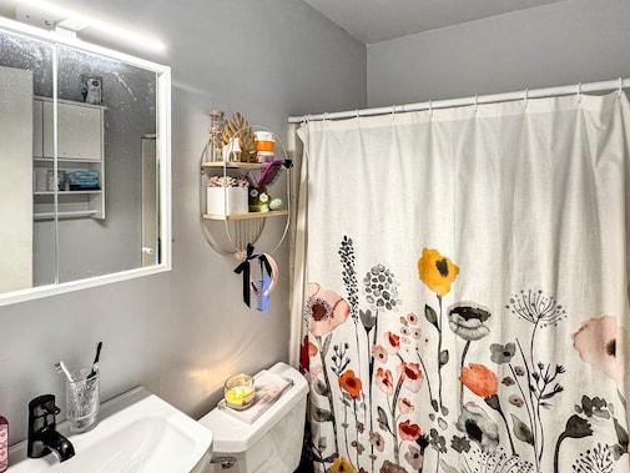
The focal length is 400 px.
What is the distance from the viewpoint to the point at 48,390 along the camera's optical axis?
107 cm

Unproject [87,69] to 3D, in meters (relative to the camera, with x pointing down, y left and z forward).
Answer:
(-0.45, 0.61, 1.08)

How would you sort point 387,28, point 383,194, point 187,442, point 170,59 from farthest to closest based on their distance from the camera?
point 387,28 > point 383,194 > point 170,59 > point 187,442

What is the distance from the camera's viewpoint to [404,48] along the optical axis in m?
2.38

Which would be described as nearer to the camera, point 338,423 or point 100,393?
point 100,393

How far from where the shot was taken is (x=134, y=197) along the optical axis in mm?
1208

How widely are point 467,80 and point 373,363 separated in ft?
5.25

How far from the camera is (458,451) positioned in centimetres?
155

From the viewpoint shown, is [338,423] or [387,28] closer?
[338,423]

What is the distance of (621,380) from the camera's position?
48.7 inches

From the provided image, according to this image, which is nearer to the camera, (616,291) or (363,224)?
(616,291)

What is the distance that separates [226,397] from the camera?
1.46 meters

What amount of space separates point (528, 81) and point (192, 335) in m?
2.01

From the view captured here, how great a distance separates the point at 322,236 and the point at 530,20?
1.55 meters

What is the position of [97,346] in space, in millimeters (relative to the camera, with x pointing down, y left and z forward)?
(313, 619, 1158)

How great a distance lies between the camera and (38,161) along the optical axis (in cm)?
99

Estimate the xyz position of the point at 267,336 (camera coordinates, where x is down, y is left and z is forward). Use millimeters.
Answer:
(442, 210, 1792)

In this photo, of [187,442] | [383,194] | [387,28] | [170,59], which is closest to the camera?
[187,442]

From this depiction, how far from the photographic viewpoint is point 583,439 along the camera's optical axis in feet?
4.35

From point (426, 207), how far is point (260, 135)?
700 millimetres

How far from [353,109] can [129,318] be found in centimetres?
173

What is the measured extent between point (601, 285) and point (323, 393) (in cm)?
119

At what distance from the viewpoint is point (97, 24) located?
1.10m
